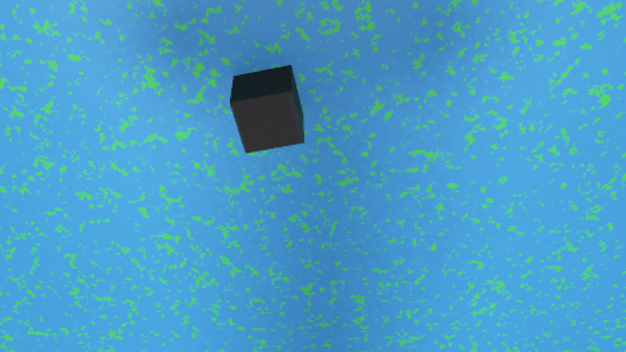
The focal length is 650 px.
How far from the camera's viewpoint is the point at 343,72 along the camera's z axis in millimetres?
239

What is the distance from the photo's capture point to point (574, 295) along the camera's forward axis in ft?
1.03

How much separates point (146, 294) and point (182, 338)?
0.04m

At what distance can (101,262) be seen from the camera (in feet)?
0.96

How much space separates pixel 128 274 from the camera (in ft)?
0.98

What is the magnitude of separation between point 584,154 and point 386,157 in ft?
0.26

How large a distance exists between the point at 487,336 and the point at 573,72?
14.9cm

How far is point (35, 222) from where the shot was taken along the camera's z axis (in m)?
0.28

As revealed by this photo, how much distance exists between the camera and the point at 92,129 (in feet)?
0.82

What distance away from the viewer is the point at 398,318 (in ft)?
1.05

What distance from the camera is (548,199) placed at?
27.9 centimetres

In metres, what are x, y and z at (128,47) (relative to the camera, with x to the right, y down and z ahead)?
(-0.066, -0.046, 0.230)

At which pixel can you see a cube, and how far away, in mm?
[267, 109], 222 mm

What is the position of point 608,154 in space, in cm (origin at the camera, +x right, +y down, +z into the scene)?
(11.9, -0.9, 26.5)
